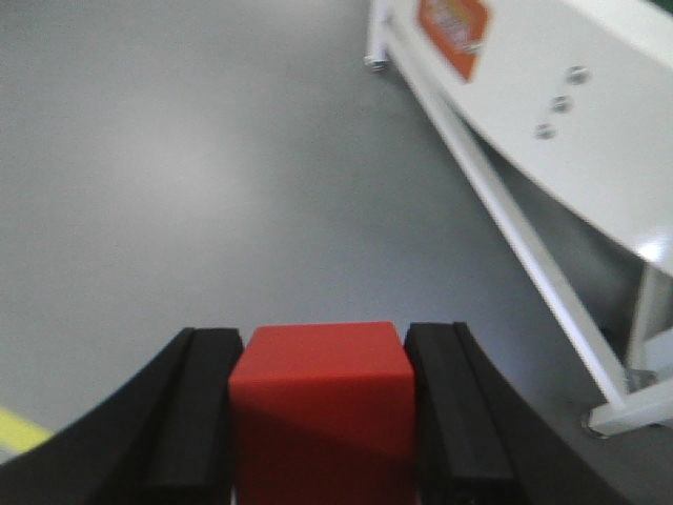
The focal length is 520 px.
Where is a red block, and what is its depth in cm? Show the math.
Location: (323, 407)
Edges: (233, 413), (414, 413)
Apparent span = 414 - 233 = 181 px
Actual span: about 3.5 cm
Distance from the camera = focal length * actual span / apparent span = 520 * 3.5 / 181 = 10.1 cm
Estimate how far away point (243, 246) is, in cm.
125.5
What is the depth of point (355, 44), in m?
1.607
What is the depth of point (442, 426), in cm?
8.5
